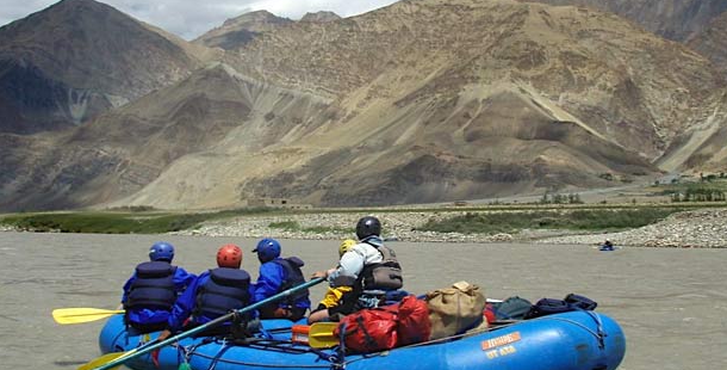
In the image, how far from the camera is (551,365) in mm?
10157

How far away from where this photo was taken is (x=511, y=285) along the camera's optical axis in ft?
81.6

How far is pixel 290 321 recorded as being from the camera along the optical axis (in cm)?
1377

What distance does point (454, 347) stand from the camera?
10372 mm

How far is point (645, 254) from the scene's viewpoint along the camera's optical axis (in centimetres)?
3647

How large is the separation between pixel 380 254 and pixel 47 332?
356 inches

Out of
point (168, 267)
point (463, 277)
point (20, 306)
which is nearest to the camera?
point (168, 267)

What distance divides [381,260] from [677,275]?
17.7 m

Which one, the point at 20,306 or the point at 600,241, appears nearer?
the point at 20,306

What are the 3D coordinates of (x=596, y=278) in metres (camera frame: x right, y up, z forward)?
(6.87, -2.76, 26.49)

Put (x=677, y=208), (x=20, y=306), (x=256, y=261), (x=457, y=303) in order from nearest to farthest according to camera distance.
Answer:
(x=457, y=303)
(x=20, y=306)
(x=256, y=261)
(x=677, y=208)

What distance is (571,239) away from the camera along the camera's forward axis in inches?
1862

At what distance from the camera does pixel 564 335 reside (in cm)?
1028

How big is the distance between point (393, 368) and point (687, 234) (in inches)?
1428

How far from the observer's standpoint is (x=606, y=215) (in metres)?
52.4

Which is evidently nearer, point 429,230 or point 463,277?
point 463,277

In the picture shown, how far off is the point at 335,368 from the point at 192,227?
2612 inches

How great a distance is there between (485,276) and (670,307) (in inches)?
365

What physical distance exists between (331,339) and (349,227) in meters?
50.0

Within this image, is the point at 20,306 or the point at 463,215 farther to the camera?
the point at 463,215

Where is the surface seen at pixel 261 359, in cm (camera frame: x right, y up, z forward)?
(-133, -227, 1170)

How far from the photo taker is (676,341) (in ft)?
48.5

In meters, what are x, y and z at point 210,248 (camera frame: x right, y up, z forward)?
(-8.24, -3.44, 48.44)
